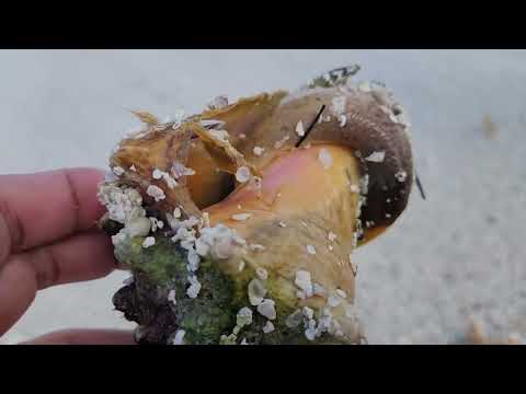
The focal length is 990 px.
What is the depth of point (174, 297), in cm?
21.7
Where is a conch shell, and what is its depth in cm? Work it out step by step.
Location: (272, 201)
Opposite edges: (114, 300), (408, 125)
Apparent span = √((408 − 114)² + (300 − 125)²) = 342 px
Real span ≈ 8.2 cm
Distance = focal length × real span ÷ apparent span = 990 × 8.2 ÷ 342 = 23.7 cm
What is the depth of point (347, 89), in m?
0.27
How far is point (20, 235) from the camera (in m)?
0.28
